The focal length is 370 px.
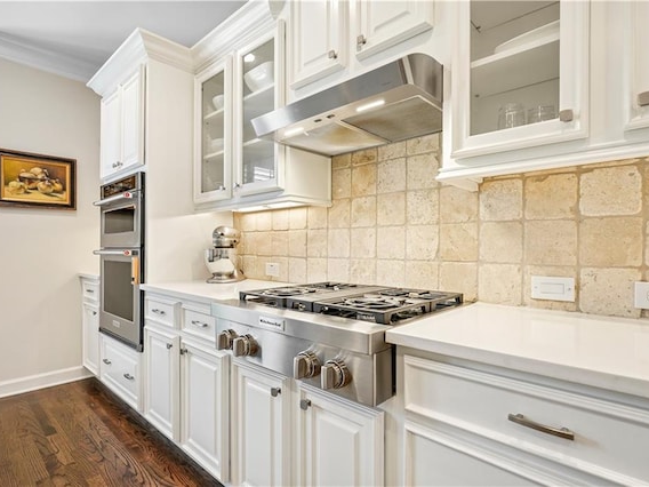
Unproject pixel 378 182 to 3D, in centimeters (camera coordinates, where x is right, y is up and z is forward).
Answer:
(27, 30, 182)

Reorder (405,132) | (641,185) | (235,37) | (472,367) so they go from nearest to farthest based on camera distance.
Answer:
(472,367), (641,185), (405,132), (235,37)

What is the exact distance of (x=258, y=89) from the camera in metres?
2.00

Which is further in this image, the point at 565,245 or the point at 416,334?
the point at 565,245

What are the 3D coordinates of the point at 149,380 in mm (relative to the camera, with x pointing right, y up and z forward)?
(-1044, -811, 2137)

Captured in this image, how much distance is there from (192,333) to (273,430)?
27.2 inches

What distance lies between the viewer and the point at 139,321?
7.22 feet

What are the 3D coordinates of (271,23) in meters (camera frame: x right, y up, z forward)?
(-0.27, 1.13, 1.87)

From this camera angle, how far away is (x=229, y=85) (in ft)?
7.00

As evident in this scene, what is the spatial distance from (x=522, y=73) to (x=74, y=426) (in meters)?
3.03

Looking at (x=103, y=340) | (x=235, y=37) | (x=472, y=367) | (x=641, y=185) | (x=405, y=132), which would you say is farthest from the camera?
(x=103, y=340)

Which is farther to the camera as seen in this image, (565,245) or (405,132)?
(405,132)

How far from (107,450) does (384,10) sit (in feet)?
8.49

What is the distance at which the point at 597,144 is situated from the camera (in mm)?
977

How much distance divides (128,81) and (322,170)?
155 cm

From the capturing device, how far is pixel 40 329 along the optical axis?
9.80 ft

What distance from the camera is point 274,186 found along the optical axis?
185 cm

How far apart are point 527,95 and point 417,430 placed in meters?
1.03

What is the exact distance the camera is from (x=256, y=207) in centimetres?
212

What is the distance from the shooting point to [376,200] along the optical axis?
1829 mm

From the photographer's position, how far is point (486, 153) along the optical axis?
1.15m

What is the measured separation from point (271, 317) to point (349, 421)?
423 mm

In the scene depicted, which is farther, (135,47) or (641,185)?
(135,47)
